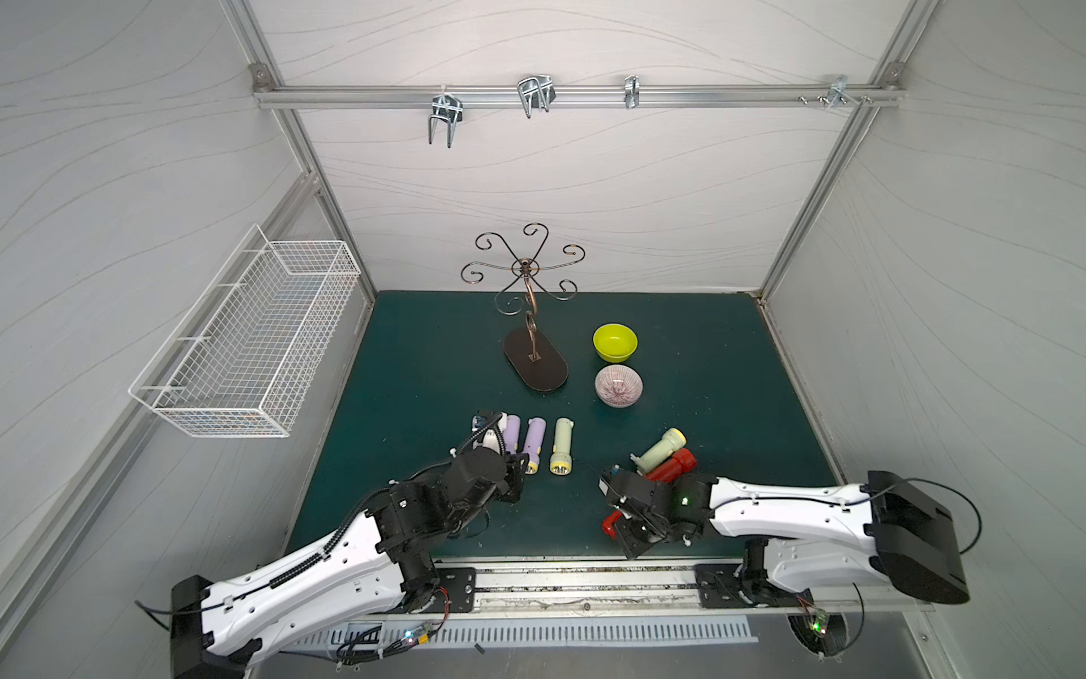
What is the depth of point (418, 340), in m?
1.131
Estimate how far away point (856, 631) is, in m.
0.680
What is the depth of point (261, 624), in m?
0.450
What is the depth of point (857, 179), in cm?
91.5
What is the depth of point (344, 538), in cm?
49.1
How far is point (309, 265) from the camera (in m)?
0.811
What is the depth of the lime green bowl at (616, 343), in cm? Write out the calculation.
Physical size ≈ 11.5 cm
Edges: (594, 343), (637, 343)
Apparent size = 637 − 594 = 43 px
Focal length ≈ 410 px
Depth = focal length × physical size / apparent size = 410 × 11.5 / 43 = 109.7 cm
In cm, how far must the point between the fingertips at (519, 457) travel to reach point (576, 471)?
17.9
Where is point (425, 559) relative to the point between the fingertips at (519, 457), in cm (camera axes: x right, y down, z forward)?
-14.5, 14.1, -8.4
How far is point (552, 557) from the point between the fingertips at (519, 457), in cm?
22.4
